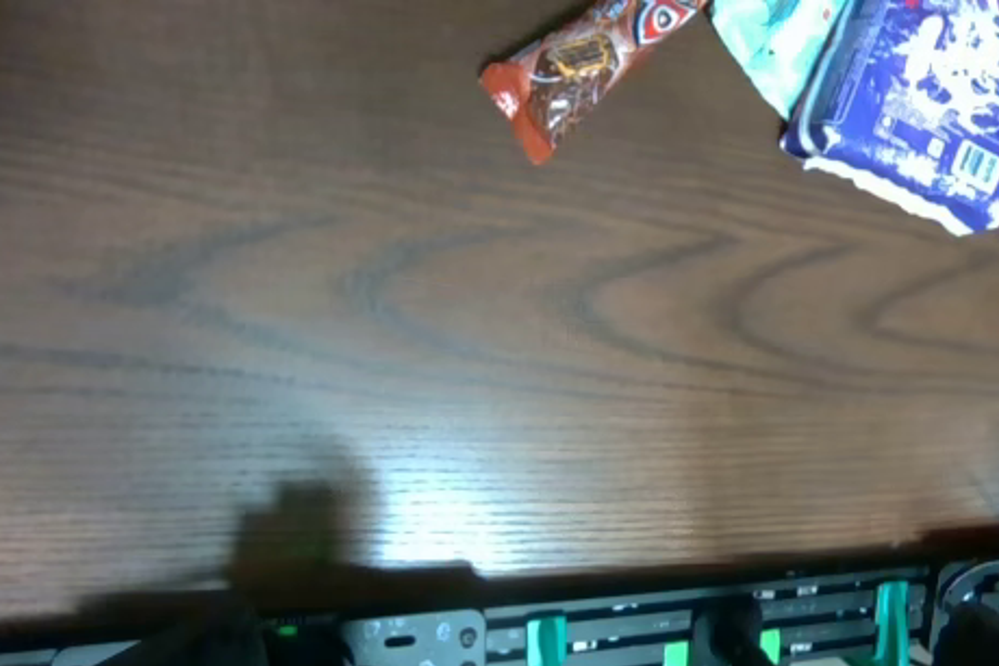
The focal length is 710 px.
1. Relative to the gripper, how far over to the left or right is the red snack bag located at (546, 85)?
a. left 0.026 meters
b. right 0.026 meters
a. left 0.026 meters
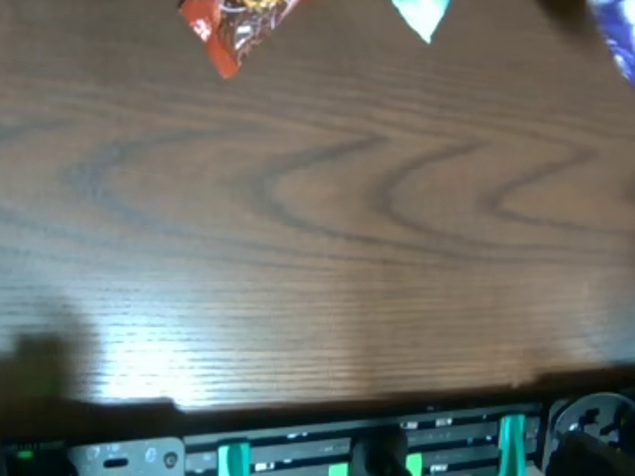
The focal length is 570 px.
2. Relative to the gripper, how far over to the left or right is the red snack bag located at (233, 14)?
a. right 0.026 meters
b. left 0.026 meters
b. left 0.026 meters
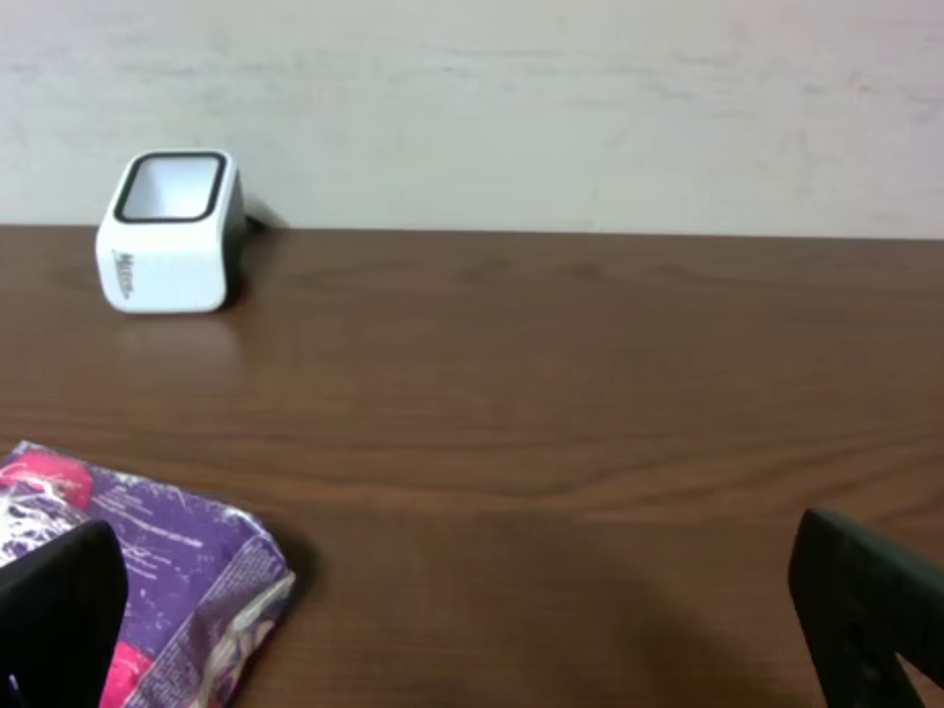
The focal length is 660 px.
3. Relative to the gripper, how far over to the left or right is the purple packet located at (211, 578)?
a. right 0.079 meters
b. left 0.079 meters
b. left 0.079 meters
